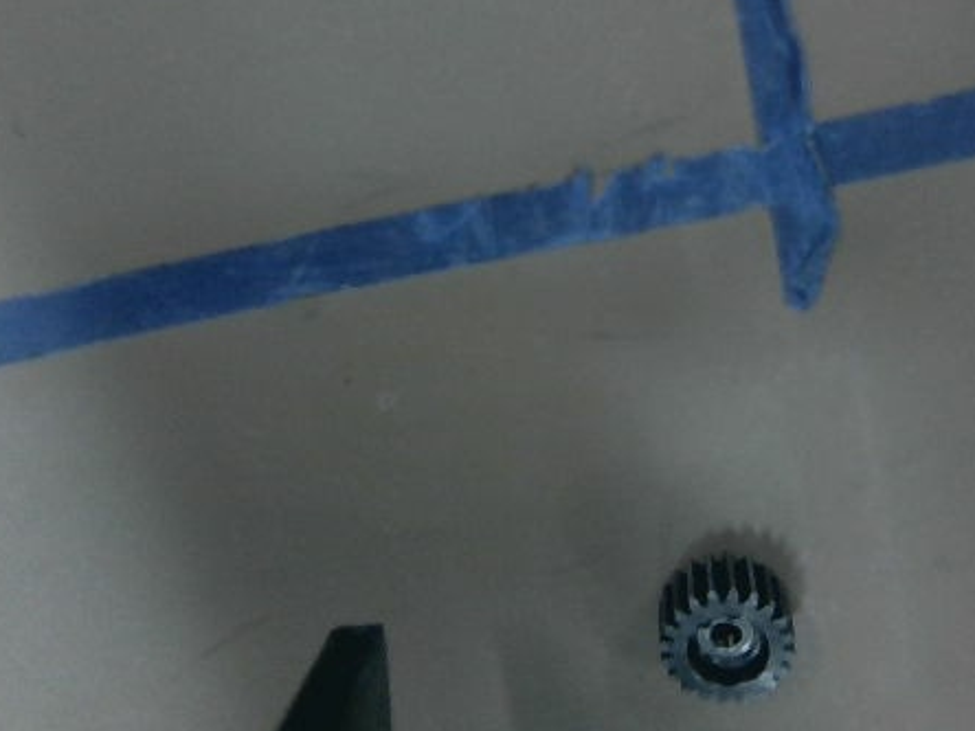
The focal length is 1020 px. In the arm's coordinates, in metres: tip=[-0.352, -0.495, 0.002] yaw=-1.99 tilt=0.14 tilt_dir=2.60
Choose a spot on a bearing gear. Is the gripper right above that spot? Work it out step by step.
Bearing gear: pixel (723, 613)
Spot straight below the gripper: (687, 628)
Offset right in the picture ≈ 0.005 m
Offset up in the picture ≈ 0.002 m
Picture right, in the arm's axes = (cos(yaw), sin(yaw)) = (cos(-1.99), sin(-1.99)) = (-0.407, -0.913)
Picture up, in the arm's axes = (-sin(yaw), cos(yaw)) = (0.913, -0.407)
Move = offset right × picture right + offset up × picture up = 0.005 × (-0.407, -0.913) + 0.002 × (0.913, -0.407) = (0.000, -0.005) m
Target = tip + move = (-0.352, -0.495) + (0.000, -0.005) = (-0.352, -0.500) m
Distance to move = √(0.000² + (-0.005)²) = 0.005 m
Lined up (within 0.02 m)? 0.005 < 0.02, so yes
